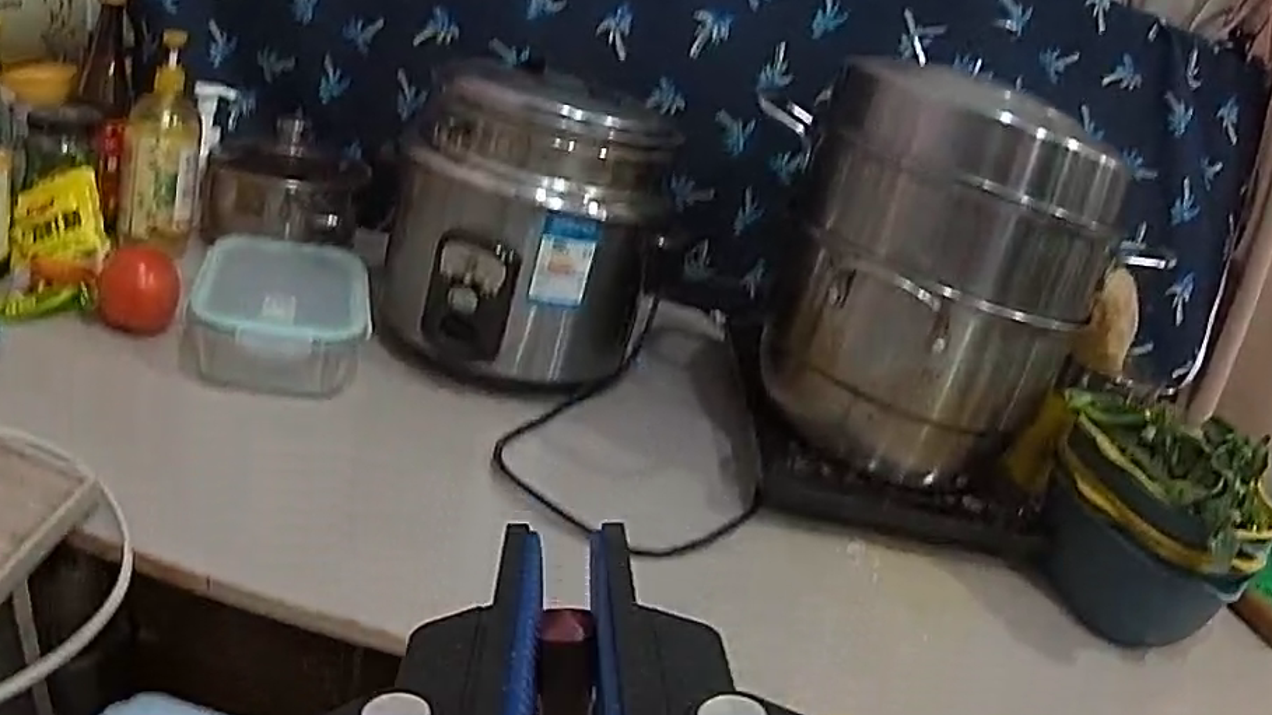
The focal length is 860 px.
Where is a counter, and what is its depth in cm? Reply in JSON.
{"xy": [339, 477], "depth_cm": 58.1}
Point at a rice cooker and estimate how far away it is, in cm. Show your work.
Location: (521, 242)
Edge pixels: (490, 386), (557, 80)
Apparent size = √((557 - 490)² + (386 - 80)²) = 313 px
Real size ≈ 26.2 cm
Distance from the camera = focal length · real size / apparent size = 860 · 26.2 / 313 = 72.0 cm
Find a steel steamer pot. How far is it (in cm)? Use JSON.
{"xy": [956, 269], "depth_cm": 59.3}
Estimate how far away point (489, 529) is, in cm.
57.0
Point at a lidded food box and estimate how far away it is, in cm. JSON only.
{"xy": [277, 311], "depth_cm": 64.8}
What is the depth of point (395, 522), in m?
0.550
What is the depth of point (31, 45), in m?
0.789
